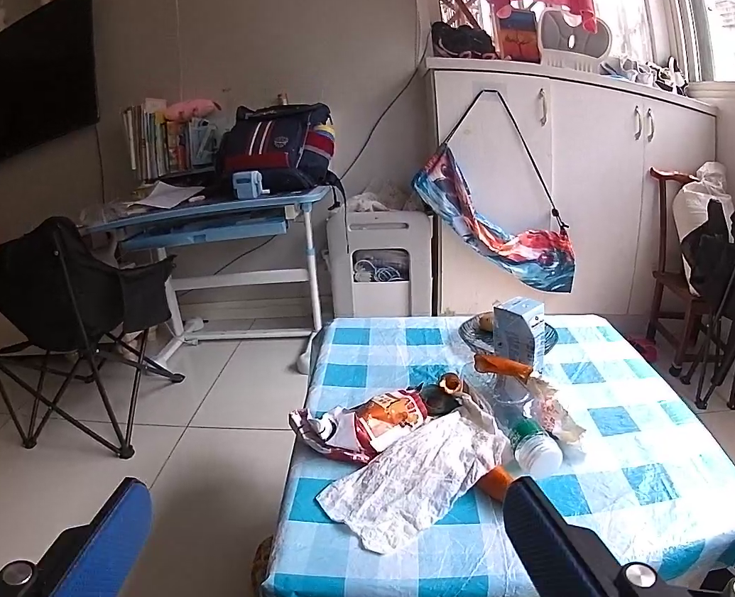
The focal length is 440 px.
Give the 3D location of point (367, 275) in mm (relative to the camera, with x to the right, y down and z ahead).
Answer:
(1, -83, 1539)

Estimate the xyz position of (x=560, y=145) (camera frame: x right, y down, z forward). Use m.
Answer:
(0.663, -0.537, 1.338)

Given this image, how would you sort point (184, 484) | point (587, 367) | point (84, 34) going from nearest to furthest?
point (587, 367) → point (184, 484) → point (84, 34)

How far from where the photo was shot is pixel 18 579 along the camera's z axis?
48 mm

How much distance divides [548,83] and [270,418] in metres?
1.399

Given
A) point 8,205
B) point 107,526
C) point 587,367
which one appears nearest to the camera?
point 107,526

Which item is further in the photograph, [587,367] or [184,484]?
[184,484]

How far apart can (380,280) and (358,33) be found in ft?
3.108

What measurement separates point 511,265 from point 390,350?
93.7 cm

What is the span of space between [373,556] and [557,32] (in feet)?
6.118

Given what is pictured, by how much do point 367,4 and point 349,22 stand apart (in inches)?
4.07

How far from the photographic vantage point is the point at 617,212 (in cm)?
140.7

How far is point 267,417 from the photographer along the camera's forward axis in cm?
119.1

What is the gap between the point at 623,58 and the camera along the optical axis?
137.5cm

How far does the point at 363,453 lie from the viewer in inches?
15.82

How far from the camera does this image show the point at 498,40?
1.541m

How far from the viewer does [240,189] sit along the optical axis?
3.808 feet

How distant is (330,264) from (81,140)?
1281 mm

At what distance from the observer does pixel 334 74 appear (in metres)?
1.496

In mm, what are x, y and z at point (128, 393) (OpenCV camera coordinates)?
(-800, 303, 1290)

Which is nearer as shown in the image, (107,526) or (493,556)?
(107,526)

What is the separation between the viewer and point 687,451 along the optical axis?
373 millimetres

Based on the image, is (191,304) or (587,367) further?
(191,304)
